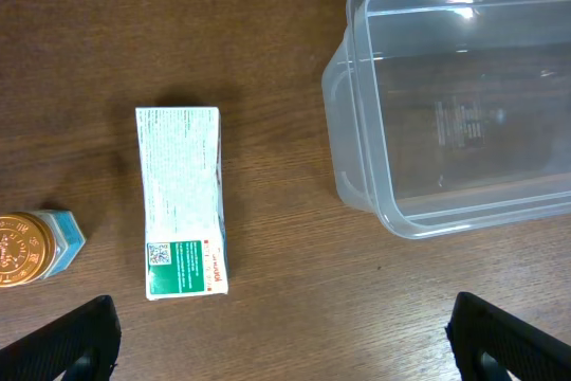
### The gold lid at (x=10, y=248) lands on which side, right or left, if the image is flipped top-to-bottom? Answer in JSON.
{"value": "left"}

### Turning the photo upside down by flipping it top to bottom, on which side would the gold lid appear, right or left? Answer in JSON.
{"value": "left"}

